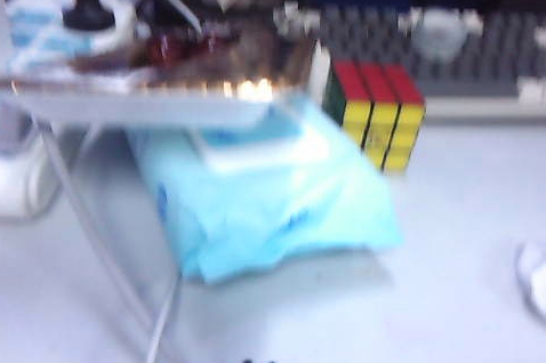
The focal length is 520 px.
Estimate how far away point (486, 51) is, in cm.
44.3
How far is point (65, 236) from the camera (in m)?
0.277
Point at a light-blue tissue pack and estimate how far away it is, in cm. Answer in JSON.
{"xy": [280, 188], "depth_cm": 26.6}
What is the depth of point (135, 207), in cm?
30.2
